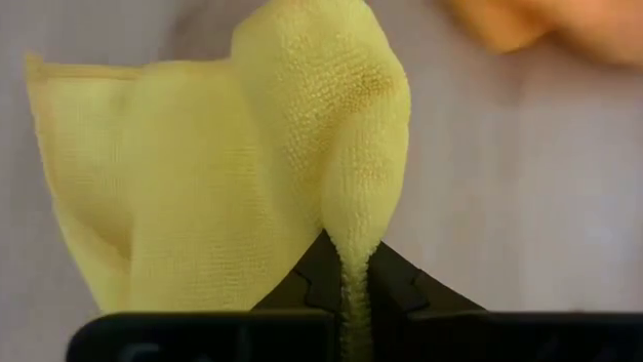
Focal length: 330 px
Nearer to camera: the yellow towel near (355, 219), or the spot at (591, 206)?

yellow towel near (355, 219)

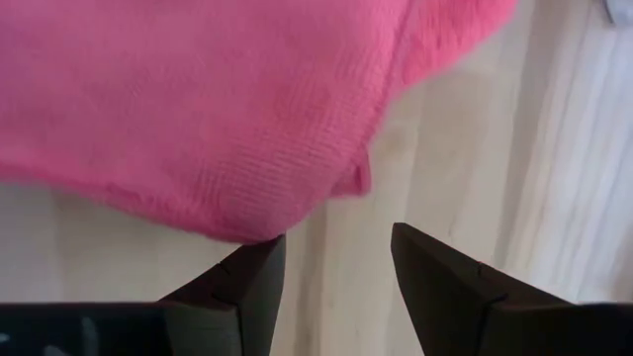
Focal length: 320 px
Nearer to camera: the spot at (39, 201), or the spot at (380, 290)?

spot at (39, 201)

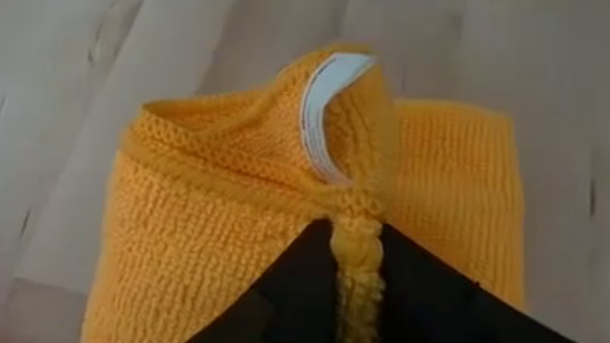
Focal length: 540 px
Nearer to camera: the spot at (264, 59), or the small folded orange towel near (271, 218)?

small folded orange towel near (271, 218)

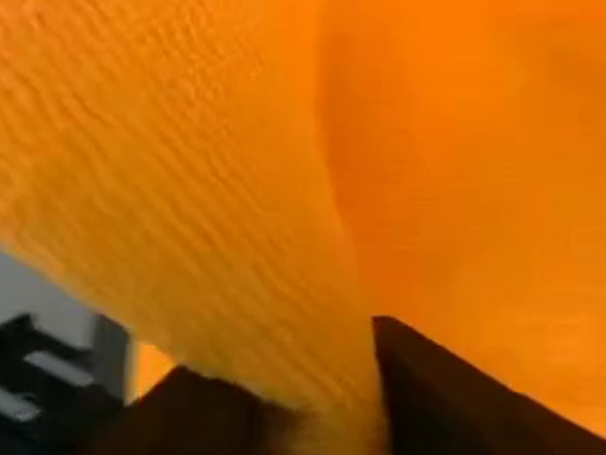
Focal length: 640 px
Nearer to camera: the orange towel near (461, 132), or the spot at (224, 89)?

spot at (224, 89)

